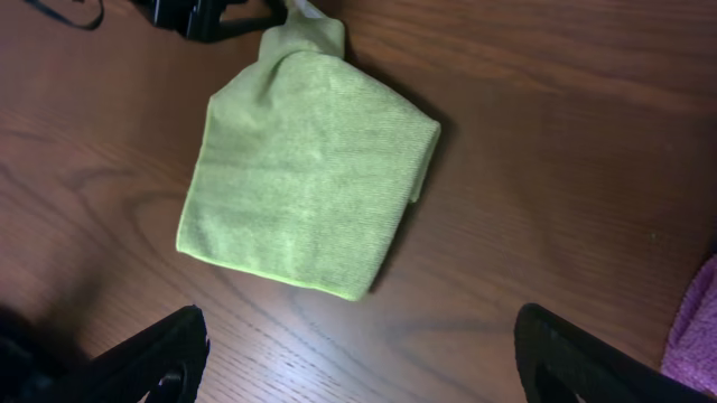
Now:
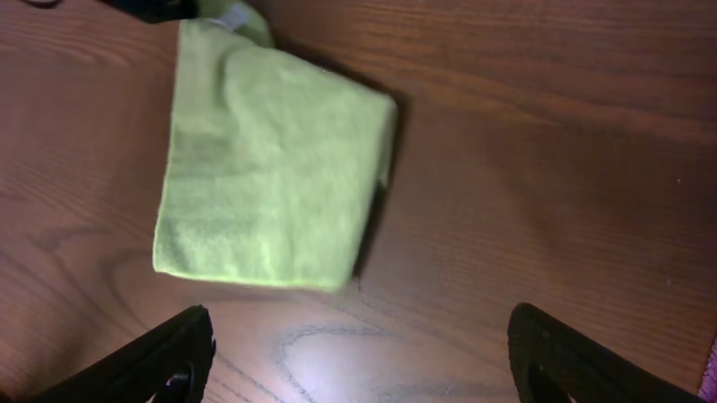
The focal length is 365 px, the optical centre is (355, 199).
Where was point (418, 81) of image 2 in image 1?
[438, 48]
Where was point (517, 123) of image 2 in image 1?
[526, 90]
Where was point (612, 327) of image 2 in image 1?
[599, 273]
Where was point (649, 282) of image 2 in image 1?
[635, 235]
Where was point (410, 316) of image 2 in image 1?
[416, 258]
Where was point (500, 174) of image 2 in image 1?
[508, 135]
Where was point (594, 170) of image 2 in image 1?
[594, 135]
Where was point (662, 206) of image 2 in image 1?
[652, 169]
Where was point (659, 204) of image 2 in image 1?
[649, 167]
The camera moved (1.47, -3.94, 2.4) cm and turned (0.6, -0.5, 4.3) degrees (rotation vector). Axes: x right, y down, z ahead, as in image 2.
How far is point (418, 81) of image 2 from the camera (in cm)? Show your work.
In image 1: (438, 48)
Lens distortion: small
With the camera's turn undone = (438, 48) rotated by (-0.6, 0.5, -4.3) degrees = (430, 46)
Parallax in y = 46 − 81 = -35 px
Pixels from centre = 46 − 199 = -153 px
Depth = (focal length × move down − pixels from centre × move ahead) ÷ parallax = (365 × (-3.94) − (-153) × 2.4) ÷ (-35) = (-1438.1 − (-367.2)) ÷ (-35) = -1070.9 ÷ (-35) = 30.6 cm
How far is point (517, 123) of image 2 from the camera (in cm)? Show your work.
In image 1: (526, 90)
Lens distortion: small
With the camera's turn undone = (526, 90) rotated by (-0.6, 0.5, -4.3) degrees = (521, 81)
Parallax in y = 81 − 123 = -42 px
Pixels from centre = 81 − 199 = -118 px
Depth = (focal length × move down − pixels from centre × move ahead) ÷ parallax = (365 × (-3.94) − (-118) × 2.4) ÷ (-42) = (-1438.1 − (-283.2)) ÷ (-42) = -1154.9 ÷ (-42) = 27.5 cm
